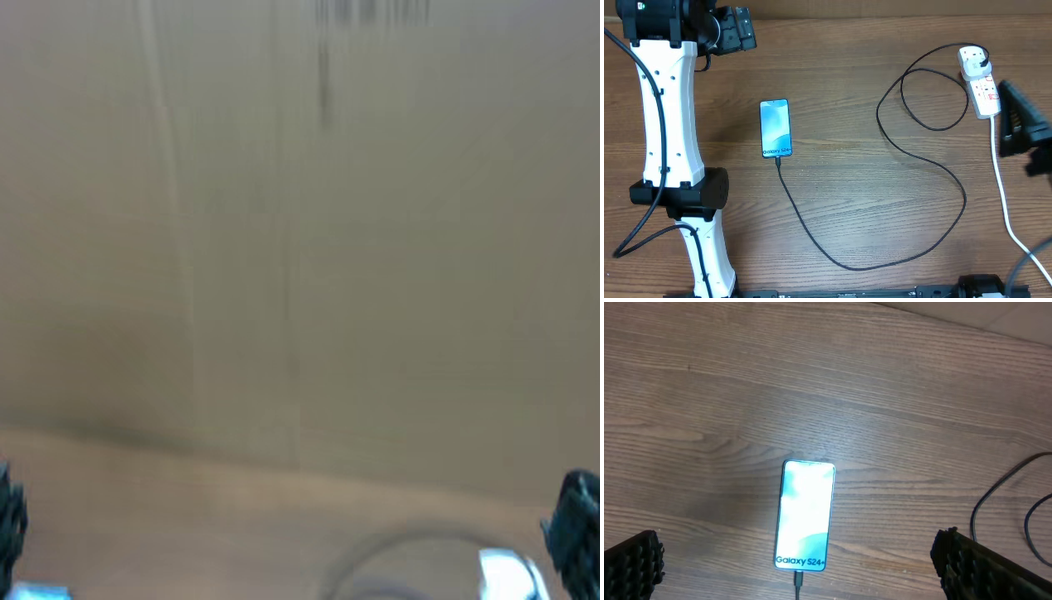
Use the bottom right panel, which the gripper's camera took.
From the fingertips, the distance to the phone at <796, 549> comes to 0.312 m.
